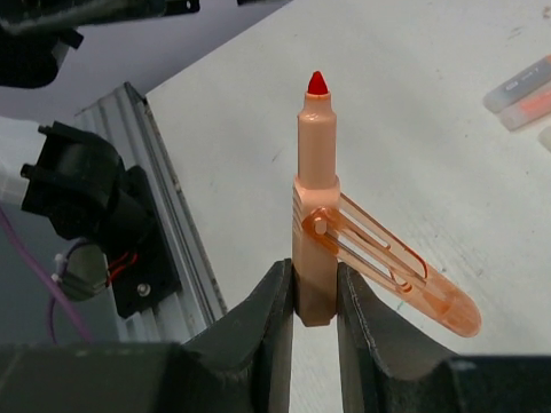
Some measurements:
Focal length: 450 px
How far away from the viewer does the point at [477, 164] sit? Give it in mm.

Depth: 410mm.

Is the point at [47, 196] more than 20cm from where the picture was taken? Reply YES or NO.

YES

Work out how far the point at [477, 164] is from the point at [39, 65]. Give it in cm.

Around 35.9cm.

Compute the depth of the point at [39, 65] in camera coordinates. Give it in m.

I'd say 0.282m.

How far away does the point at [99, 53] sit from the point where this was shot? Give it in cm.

It's 67.6cm away.

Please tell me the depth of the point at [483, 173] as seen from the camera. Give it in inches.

Approximately 15.8in.

